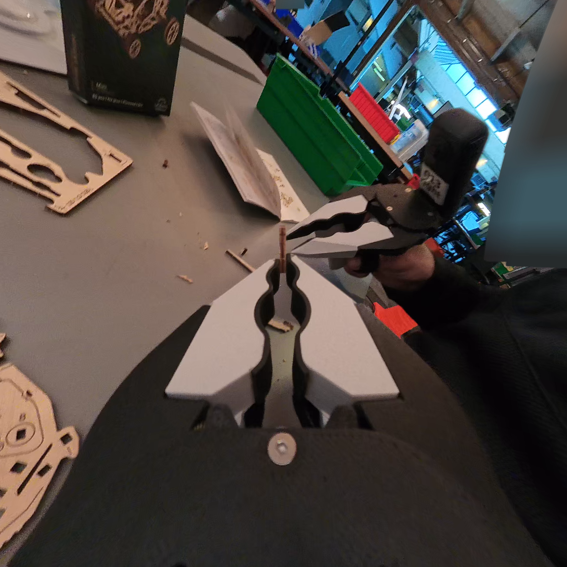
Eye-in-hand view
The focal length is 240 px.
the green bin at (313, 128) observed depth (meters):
0.49
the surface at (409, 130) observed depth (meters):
1.57
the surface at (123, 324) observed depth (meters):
0.15
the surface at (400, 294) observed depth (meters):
0.33
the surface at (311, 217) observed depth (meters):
0.25
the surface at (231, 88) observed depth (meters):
0.51
